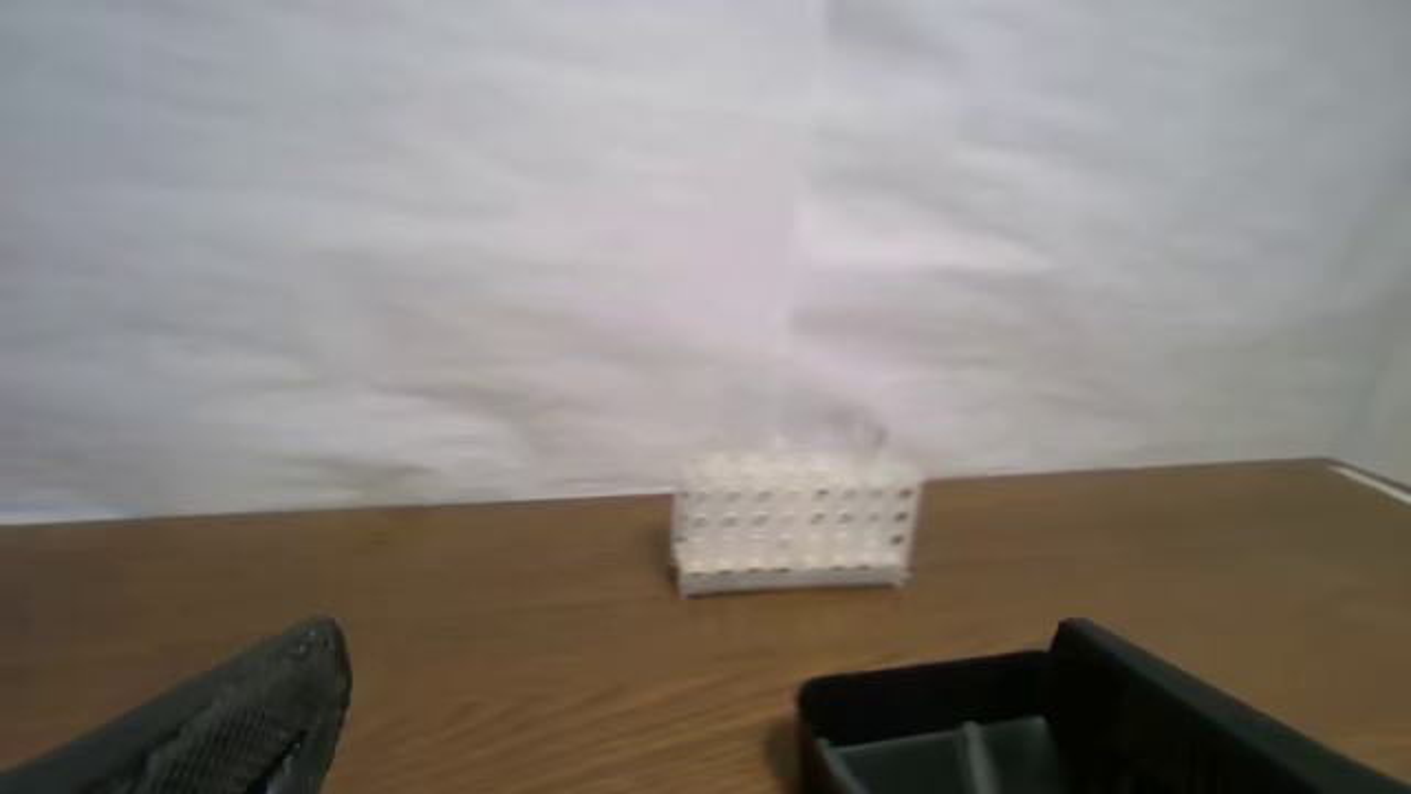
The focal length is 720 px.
Question: Which has the larger distance to the camera, the tray at column 1019, row 746 or the rack at column 794, row 523?
Answer: The rack

Question: Teleop here, how wide is the rack at column 794, row 523 so I can set the jaws in mm?
Answer: 102 millimeters

Question: Find the distance between the tray at column 1019, row 746 and the rack at column 794, row 523. (Unit: mm)
Answer: 197 millimeters

Question: length the rack at column 794, row 523 please
(Unit: mm)
Answer: 191 millimeters

